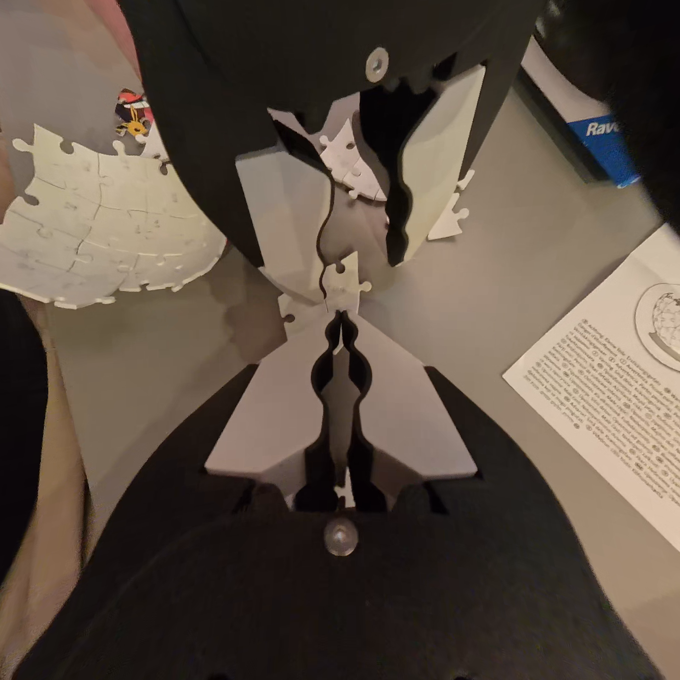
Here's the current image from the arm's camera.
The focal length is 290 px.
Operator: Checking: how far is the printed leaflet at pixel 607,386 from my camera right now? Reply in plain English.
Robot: About 14.8 centimetres from the camera.
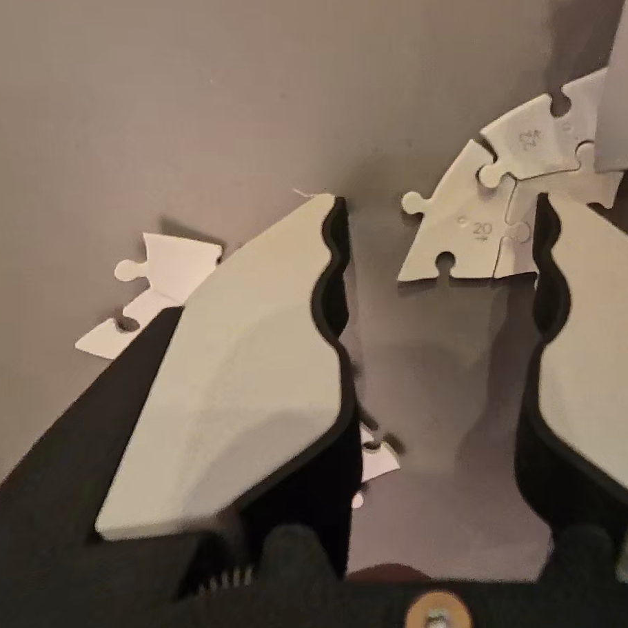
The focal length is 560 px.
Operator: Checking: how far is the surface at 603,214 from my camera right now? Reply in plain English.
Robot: About 13.3 centimetres from the camera.
